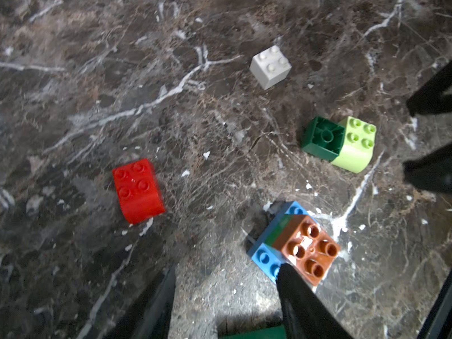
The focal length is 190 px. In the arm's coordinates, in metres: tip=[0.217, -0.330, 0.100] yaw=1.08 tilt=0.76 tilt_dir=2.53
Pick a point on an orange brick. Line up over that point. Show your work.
Orange brick: pixel (308, 247)
Going straight down, the gripper lands at: (213, 249)
Error right in the image ~ 0.060 m
Error up in the image ~ 0.007 m
Image right, in the arm's axes = (cos(yaw), sin(yaw)) = (cos(1.08), sin(1.08)) = (0.471, 0.882)
Image up, in the arm's axes = (-sin(yaw), cos(yaw)) = (-0.882, 0.471)
Move = error right * image right + error up * image up = 0.060 * (0.471, 0.882) + 0.007 * (-0.882, 0.471) = (0.022, 0.056) m
Goal = tip + move = (0.217, -0.330) + (0.022, 0.056) = (0.239, -0.274) m
Distance to move = sqrt(0.022**2 + 0.056**2) = 0.060 m
Lined up already (within 0.02 m)? 0.060 >= 0.02, so no
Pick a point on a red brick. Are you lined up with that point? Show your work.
Red brick: pixel (137, 191)
Going straight down, the gripper lands at: (213, 249)
Error right in the image ~ -0.068 m
Error up in the image ~ 0.047 m
Image right, in the arm's axes = (cos(yaw), sin(yaw)) = (cos(1.08), sin(1.08)) = (0.471, 0.882)
Image up, in the arm's axes = (-sin(yaw), cos(yaw)) = (-0.882, 0.471)
Move = error right * image right + error up * image up = -0.068 * (0.471, 0.882) + 0.047 * (-0.882, 0.471) = (-0.073, -0.038) m
Goal = tip + move = (0.217, -0.330) + (-0.073, -0.038) = (0.144, -0.368) m
Distance to move = sqrt((-0.073)**2 + (-0.038)**2) = 0.082 m
Lined up (within 0.02 m)? 0.082 >= 0.02, so no
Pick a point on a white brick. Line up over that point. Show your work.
White brick: pixel (271, 65)
Going straight down, the gripper lands at: (213, 249)
Error right in the image ~ 0.058 m
Error up in the image ~ 0.175 m
Image right, in the arm's axes = (cos(yaw), sin(yaw)) = (cos(1.08), sin(1.08)) = (0.471, 0.882)
Image up, in the arm's axes = (-sin(yaw), cos(yaw)) = (-0.882, 0.471)
Move = error right * image right + error up * image up = 0.058 * (0.471, 0.882) + 0.175 * (-0.882, 0.471) = (-0.127, 0.134) m
Goal = tip + move = (0.217, -0.330) + (-0.127, 0.134) = (0.090, -0.196) m
Distance to move = sqrt((-0.127)**2 + 0.134**2) = 0.185 m
Lined up already (within 0.02 m)? 0.185 >= 0.02, so no
